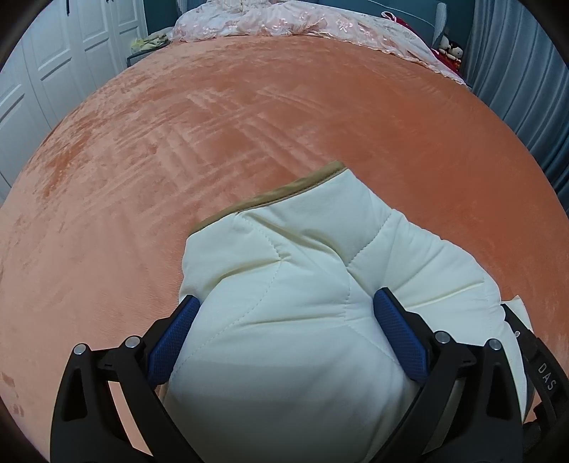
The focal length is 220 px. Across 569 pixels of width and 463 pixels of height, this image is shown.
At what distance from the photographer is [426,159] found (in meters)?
0.224

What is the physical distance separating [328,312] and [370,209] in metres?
0.056

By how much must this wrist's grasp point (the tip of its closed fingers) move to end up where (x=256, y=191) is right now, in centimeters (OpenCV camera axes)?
(-2.3, -6.8, 5.0)

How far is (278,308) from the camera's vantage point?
0.317 feet

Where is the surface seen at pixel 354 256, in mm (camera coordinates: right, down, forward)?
(34, 12, 104)

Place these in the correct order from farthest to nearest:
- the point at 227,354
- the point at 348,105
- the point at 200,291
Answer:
the point at 348,105 → the point at 200,291 → the point at 227,354

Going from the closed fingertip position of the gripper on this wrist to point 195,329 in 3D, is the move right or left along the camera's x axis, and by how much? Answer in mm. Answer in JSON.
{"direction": "left", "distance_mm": 42}

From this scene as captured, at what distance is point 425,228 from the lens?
0.167m

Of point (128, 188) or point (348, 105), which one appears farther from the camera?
point (348, 105)

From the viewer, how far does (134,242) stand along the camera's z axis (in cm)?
14.9

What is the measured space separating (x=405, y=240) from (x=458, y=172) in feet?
0.740

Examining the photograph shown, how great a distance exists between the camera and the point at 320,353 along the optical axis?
86 mm

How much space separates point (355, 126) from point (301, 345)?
25.7 centimetres

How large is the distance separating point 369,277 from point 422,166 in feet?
0.632

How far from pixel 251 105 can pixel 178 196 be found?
6.93 inches

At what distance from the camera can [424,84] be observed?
1.551 ft

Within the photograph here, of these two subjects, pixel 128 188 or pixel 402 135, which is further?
pixel 402 135

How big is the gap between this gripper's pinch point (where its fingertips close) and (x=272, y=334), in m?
0.043

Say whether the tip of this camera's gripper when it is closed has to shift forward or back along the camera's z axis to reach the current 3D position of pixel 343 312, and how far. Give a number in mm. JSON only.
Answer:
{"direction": "back", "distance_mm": 33}

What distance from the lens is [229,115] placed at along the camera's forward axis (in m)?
0.251

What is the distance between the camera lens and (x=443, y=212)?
0.585 feet

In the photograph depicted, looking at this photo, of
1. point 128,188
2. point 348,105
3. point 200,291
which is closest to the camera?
point 200,291

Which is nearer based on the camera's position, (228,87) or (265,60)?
(228,87)

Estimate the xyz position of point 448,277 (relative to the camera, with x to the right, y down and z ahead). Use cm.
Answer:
(9.6, 2.7, 9.9)

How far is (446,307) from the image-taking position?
0.095 metres

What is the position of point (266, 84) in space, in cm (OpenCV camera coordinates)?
(-3.1, -25.4, 31.6)

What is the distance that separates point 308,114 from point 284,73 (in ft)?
0.633
